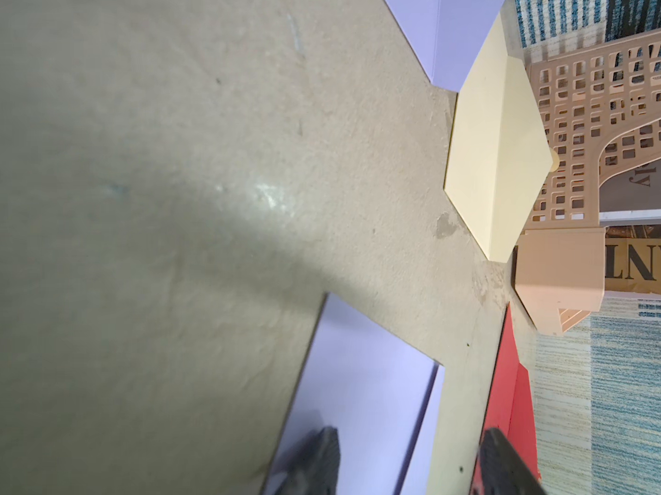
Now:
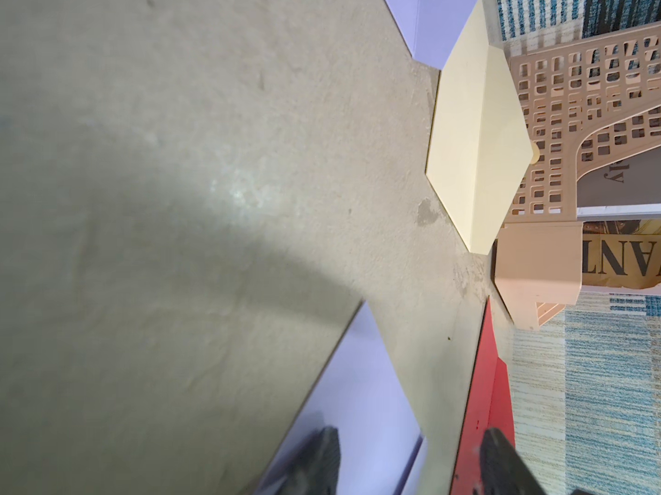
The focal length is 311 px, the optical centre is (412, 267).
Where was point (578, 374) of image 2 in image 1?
[605, 382]
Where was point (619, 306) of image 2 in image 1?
[648, 312]
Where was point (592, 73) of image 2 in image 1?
[616, 77]
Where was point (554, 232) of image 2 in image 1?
[576, 238]
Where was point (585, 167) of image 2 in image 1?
[609, 171]
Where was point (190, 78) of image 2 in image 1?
[246, 136]
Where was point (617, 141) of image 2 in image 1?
[643, 144]
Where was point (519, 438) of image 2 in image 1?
[542, 446]
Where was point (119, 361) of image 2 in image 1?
[196, 365]
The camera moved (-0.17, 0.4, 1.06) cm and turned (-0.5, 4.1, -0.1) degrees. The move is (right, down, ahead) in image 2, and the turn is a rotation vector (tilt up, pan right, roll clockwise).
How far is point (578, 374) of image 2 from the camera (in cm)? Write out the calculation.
Same point in image 1: (605, 382)
Lens distortion: small, but non-square pixels can throw off triangulation
Depth by eye ≈ 62.3 cm
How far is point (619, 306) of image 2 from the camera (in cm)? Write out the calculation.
Same point in image 1: (648, 312)
Lens distortion: small
Corrected for the turn = (648, 312) rotated by (0.5, -4.1, 0.1) degrees = (614, 307)
Shift in x = 614 - 619 = -5 px, too small to triangulate
Depth by eye ≈ 62.4 cm
